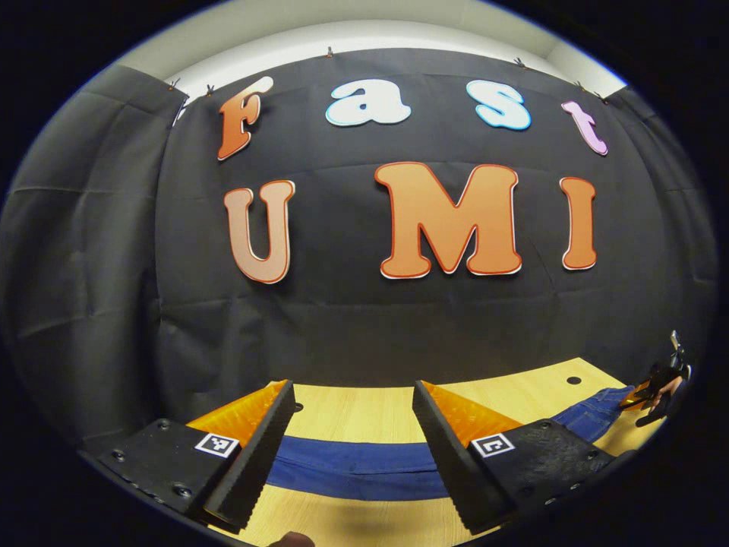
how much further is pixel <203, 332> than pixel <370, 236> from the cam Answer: ~9.7 cm
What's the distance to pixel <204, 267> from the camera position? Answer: ~64.9 cm
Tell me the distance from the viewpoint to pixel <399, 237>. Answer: ~56.1 cm
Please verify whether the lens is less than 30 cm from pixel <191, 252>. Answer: no
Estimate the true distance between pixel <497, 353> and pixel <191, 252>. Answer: ~100.0 cm
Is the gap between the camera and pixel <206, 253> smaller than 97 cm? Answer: yes
